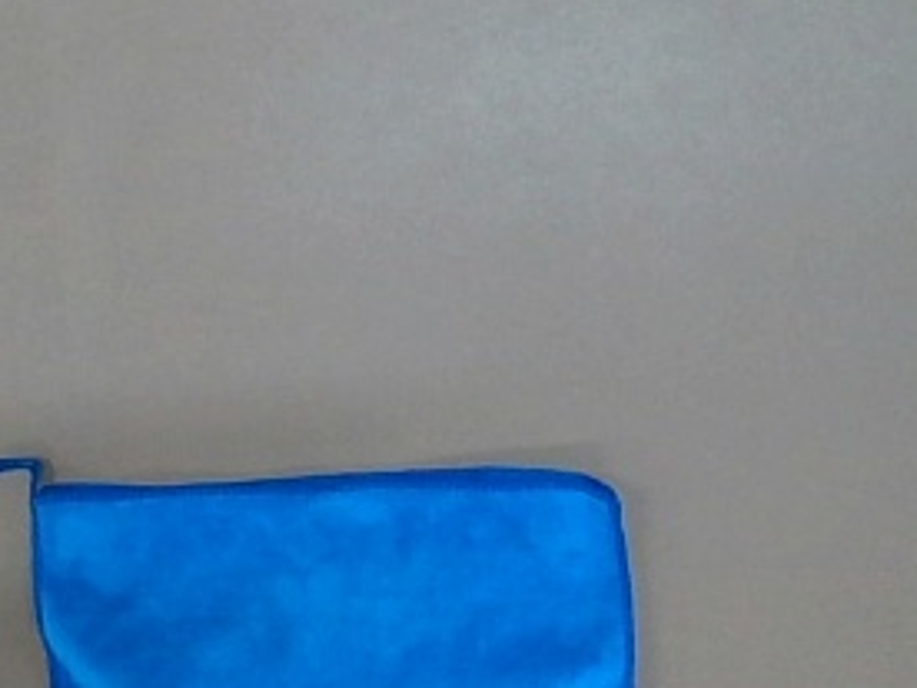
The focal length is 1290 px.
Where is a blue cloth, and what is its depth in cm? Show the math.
Location: (350, 619)
Endpoints: (38, 611), (629, 611)
Size in pixels = 629 − 38 = 591 px
True size ≈ 29.7 cm
Distance = focal length × true size / size in pixels = 1290 × 29.7 / 591 = 64.8 cm
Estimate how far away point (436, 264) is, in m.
0.620
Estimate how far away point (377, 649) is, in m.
0.647
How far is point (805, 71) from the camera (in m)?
0.598
